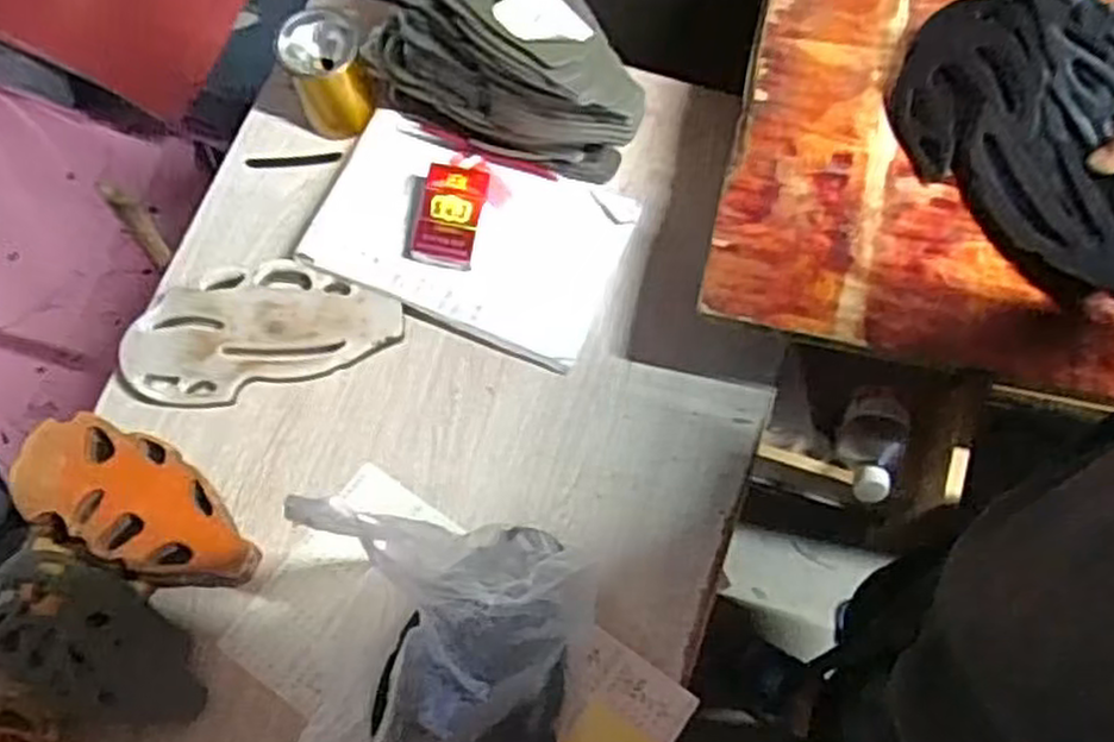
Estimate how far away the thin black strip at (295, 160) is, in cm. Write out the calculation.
Edges: (244, 164), (343, 157)
Actual size ≈ 9.7 cm
Size in pixels = √((343 - 244)² + (164 - 157)²) = 99 px
Focal length ≈ 870 px
Distance = focal length × actual size / size in pixels = 870 × 9.7 / 99 = 85.2 cm
